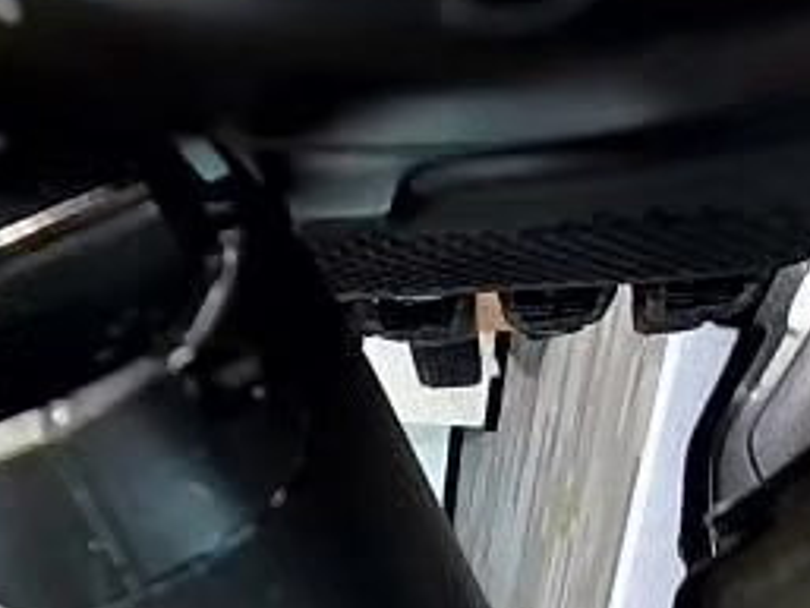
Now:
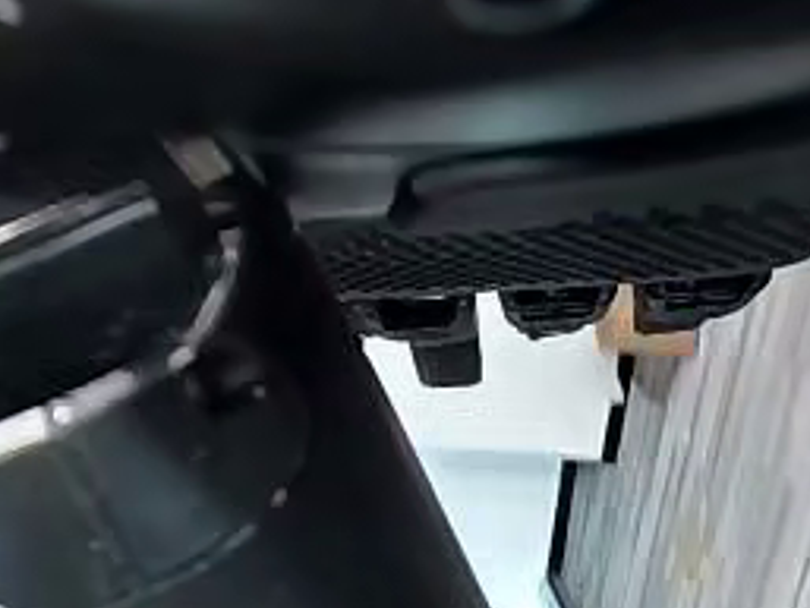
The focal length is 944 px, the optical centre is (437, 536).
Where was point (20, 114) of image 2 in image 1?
on the gripper
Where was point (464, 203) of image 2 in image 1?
on the gripper
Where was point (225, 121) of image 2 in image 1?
on the gripper
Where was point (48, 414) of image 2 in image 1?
on the gripper
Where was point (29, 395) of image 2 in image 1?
on the gripper
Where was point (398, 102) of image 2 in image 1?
on the gripper
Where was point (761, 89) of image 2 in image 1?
on the gripper
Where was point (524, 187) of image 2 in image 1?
on the gripper
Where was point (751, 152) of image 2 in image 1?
on the gripper
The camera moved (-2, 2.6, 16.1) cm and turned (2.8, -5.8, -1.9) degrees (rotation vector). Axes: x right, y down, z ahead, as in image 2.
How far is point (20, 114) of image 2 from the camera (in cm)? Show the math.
Same point in image 1: it moves with the camera, so can't triangulate
Depth ≈ 5.3 cm
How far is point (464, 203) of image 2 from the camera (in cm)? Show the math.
Same point in image 1: it moves with the camera, so can't triangulate
Depth ≈ 6.3 cm
